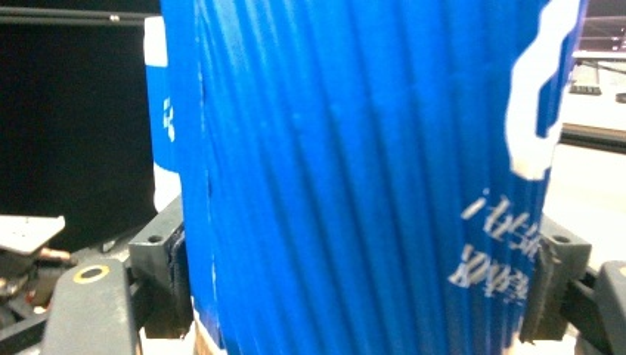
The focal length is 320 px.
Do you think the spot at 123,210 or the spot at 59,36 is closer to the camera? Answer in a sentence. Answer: The nearer one is the spot at 59,36.
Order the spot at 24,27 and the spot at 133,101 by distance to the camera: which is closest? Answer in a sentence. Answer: Pretty sure it's the spot at 24,27.
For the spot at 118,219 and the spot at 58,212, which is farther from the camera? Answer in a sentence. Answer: My answer is the spot at 118,219.
